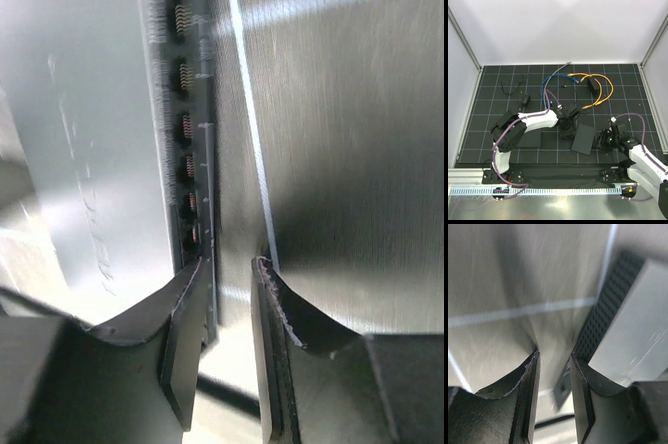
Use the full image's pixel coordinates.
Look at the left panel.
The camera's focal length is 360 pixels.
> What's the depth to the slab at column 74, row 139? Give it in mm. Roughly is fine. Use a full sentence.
From the lens, the slab at column 74, row 139 is about 157 mm away.
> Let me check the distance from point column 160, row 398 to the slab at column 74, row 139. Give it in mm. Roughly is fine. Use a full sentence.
Taking depth into account, point column 160, row 398 and the slab at column 74, row 139 are 125 mm apart.
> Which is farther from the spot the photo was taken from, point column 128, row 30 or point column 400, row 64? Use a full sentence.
Between point column 128, row 30 and point column 400, row 64, the more distant from the lens is point column 128, row 30.
